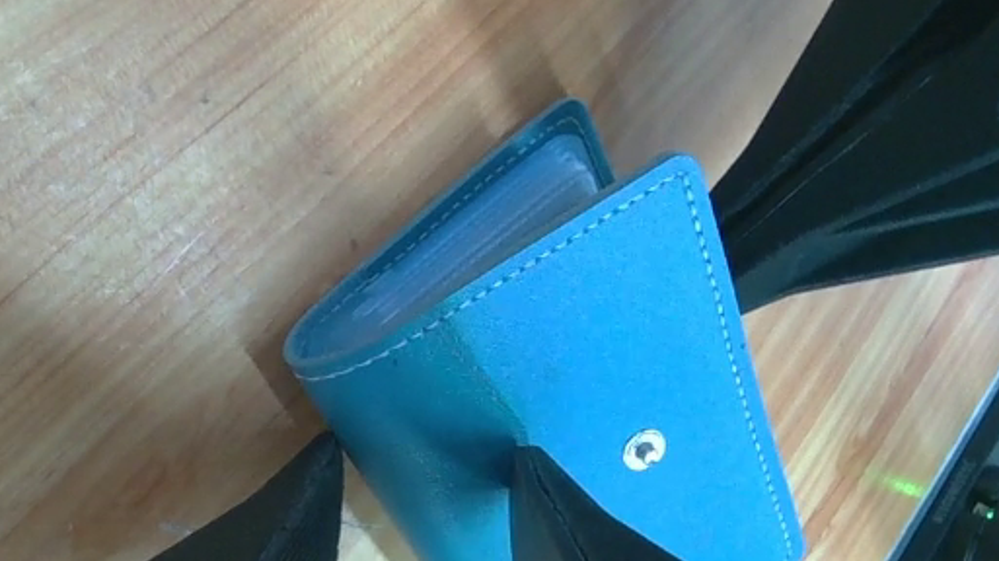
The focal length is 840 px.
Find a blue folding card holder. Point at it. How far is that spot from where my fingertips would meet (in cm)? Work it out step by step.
Where the fingertips would meet: at (423, 448), depth ≈ 14.9 cm
Blue folding card holder: at (536, 324), depth ≈ 13.8 cm
Ahead = object depth − fingertip depth = 13.8 − 14.9 = -1.1 cm
Right of the fingertips ≈ 1.8 cm
Down from the fingertips ≈ -2.2 cm
Straight-line distance = √(ahead² + right² + down²) = √((-1.1)² + 1.8² + (-2.2)²) = 3.0 cm
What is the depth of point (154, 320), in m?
0.127
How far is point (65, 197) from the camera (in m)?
0.116
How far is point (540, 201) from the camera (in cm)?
15.0
